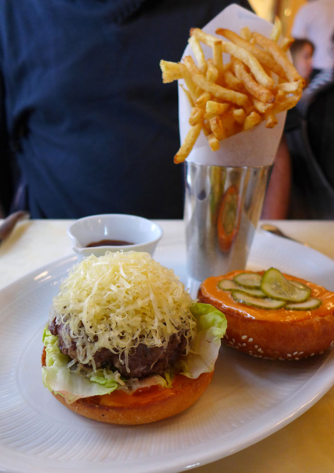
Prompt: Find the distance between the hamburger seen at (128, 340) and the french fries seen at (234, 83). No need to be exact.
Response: approx 23 cm

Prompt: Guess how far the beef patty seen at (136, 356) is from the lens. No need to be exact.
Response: That's 30 cm.

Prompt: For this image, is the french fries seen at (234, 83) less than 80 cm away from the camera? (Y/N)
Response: Y

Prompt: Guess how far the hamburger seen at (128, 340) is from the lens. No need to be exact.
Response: Its depth is about 29 cm.

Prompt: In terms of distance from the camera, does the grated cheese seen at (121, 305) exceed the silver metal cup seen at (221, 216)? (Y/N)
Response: N

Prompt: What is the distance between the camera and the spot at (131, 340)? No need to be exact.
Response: It's 30 cm away.

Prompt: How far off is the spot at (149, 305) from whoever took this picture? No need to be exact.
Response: Estimated at 31 cm.

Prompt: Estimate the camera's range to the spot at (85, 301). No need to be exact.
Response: Looks like 31 cm.

